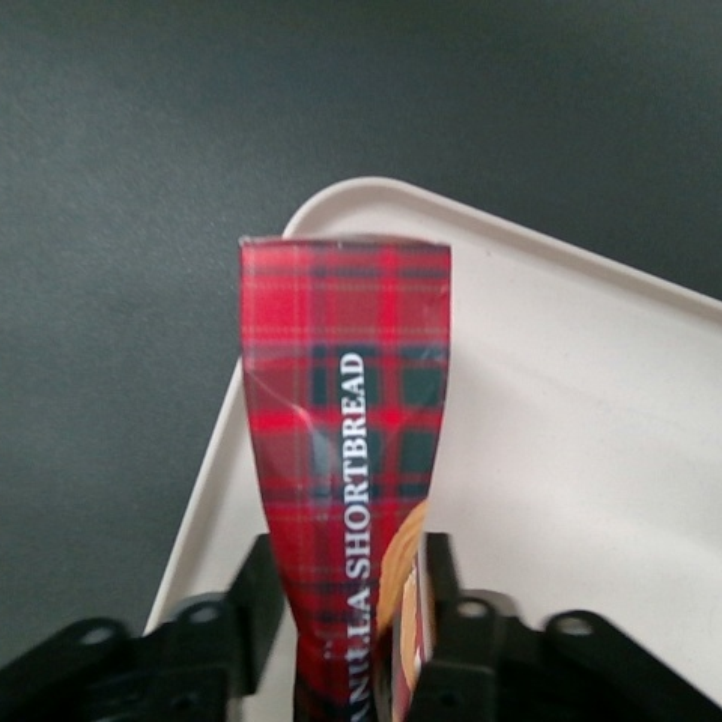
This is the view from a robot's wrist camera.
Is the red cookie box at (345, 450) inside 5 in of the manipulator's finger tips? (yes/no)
Yes

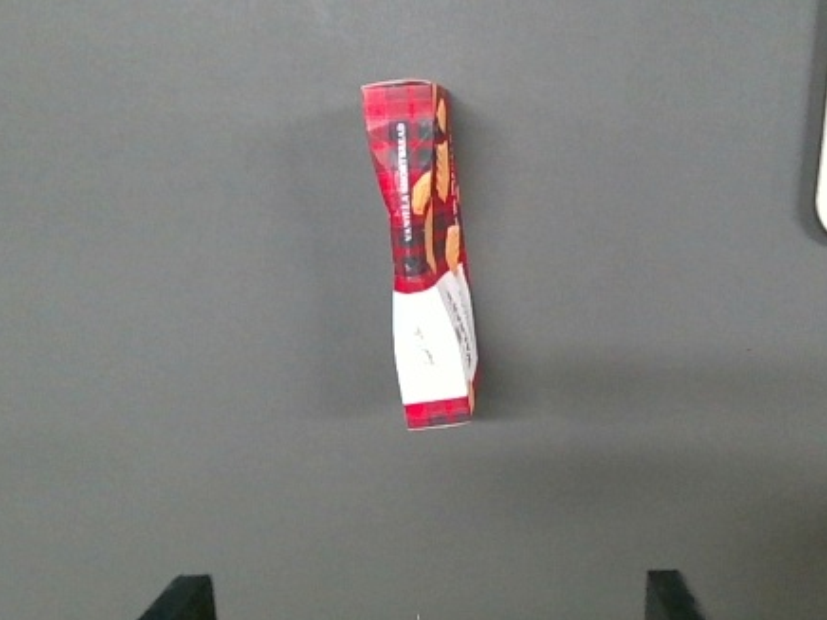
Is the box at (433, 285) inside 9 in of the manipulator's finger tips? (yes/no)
No

